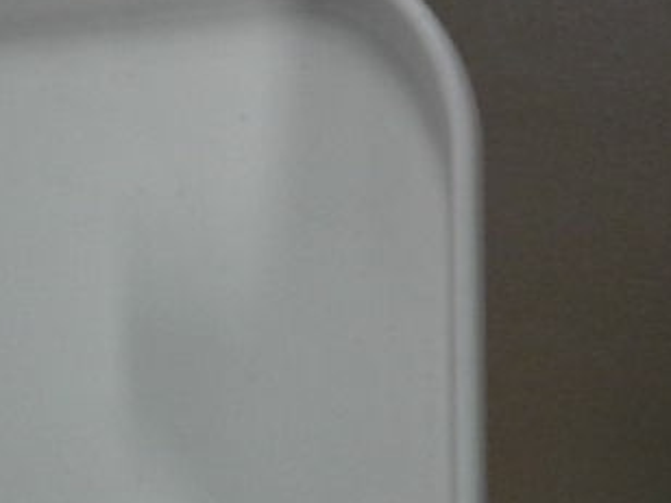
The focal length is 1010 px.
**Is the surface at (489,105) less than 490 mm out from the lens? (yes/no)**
yes

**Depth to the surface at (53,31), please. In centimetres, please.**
20.5 cm

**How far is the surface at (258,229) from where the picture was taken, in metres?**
0.186 m

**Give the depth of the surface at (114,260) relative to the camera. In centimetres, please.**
19.5 cm

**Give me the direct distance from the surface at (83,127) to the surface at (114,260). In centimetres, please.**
2.6 cm

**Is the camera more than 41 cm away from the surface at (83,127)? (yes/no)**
no

